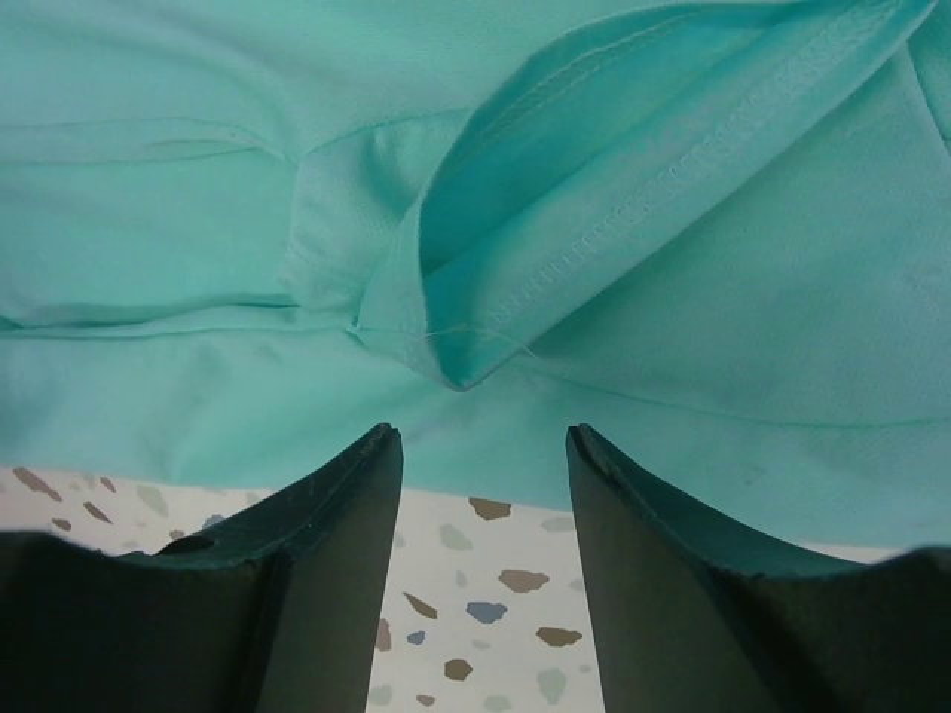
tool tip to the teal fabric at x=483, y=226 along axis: 6.3 cm
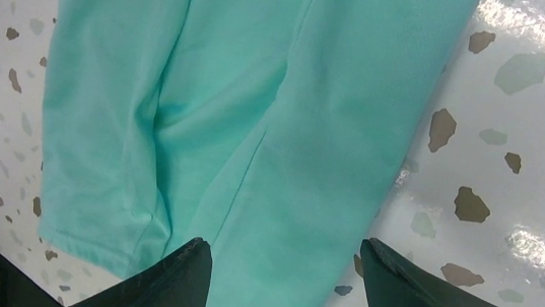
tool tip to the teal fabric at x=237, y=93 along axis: 11.5 cm
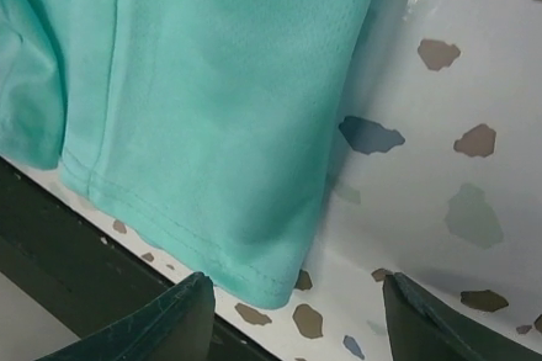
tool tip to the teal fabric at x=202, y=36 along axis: 5.1 cm
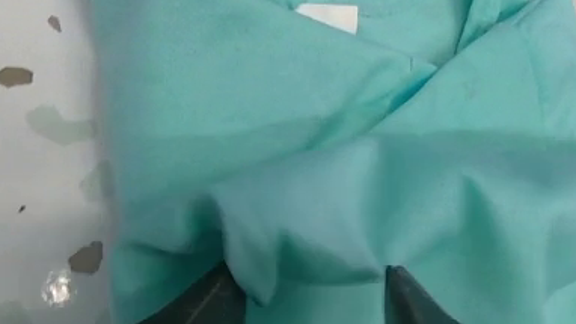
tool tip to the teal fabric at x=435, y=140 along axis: 7.0 cm
